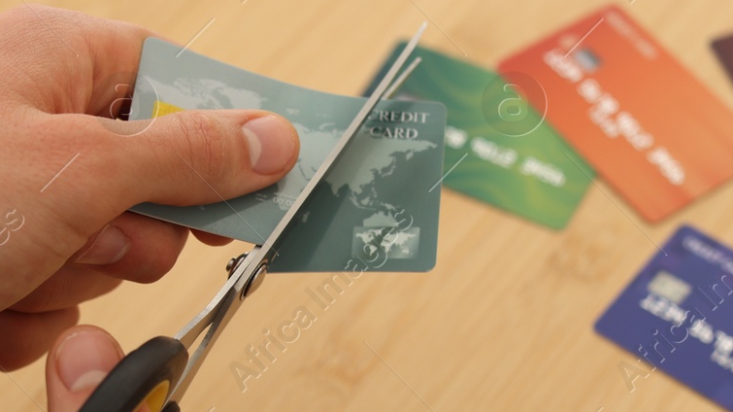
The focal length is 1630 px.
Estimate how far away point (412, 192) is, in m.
0.454
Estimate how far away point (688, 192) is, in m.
0.489
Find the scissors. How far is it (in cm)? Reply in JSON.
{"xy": [161, 376], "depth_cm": 38.8}
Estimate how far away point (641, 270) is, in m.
0.478
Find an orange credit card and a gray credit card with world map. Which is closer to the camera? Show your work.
Orange credit card: at (633, 112), depth: about 50.2 cm
Gray credit card with world map: at (355, 185), depth: about 45.3 cm
Depths: 45.3 < 50.2
Closer to the camera: gray credit card with world map
